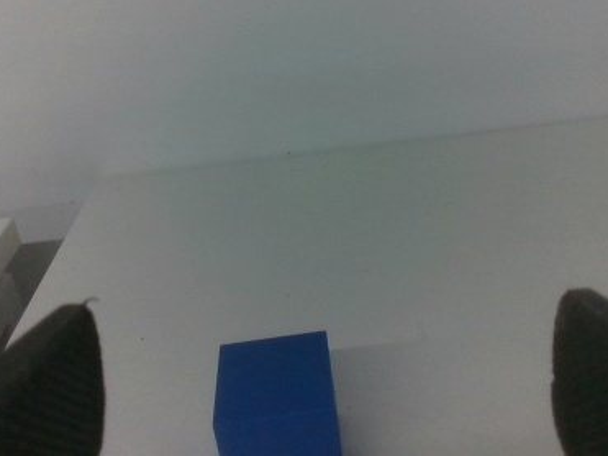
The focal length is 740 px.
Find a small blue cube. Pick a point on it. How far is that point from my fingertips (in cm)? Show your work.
Where the fingertips would meet: at (334, 343), depth ≈ 11.9 cm
Small blue cube: at (277, 394), depth ≈ 31.1 cm
Ahead = object depth − fingertip depth = 31.1 − 11.9 = 19.2 cm
Right of the fingertips ≈ -1.8 cm
Down from the fingertips ≈ 6.8 cm
Total distance = √(ahead² + right² + down²) = √(19.2² + (-1.8)² + 6.8²) = 20.4 cm
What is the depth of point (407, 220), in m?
0.528
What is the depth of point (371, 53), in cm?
60.7
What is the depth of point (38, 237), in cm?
67.2
